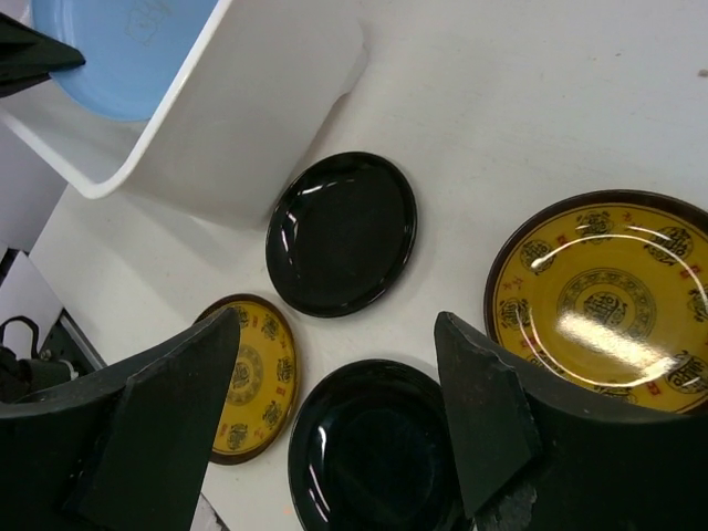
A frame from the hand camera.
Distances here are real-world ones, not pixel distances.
The spot at (x=65, y=108) lies at a distance from the spot at (x=266, y=149) of about 9.1 in.
Of the spot at (x=65, y=108) and the spot at (x=158, y=370), the lower depth value goes to the spot at (x=158, y=370).
The estimated depth of the spot at (x=625, y=170) from the camera is 11.4 in.
The camera's distance to the spot at (x=29, y=372) is greater than its distance to the spot at (x=104, y=154) by 3.5 in.
